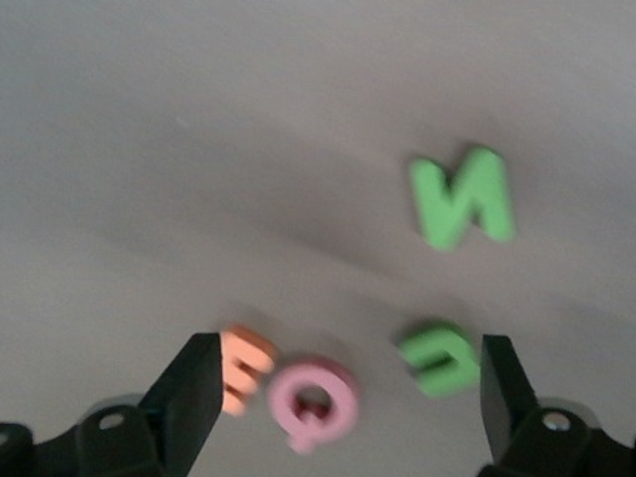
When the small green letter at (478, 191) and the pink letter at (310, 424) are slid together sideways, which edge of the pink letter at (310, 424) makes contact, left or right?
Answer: right
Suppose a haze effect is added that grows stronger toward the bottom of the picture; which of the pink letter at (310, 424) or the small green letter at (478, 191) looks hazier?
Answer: the pink letter
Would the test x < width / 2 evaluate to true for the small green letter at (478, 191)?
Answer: no
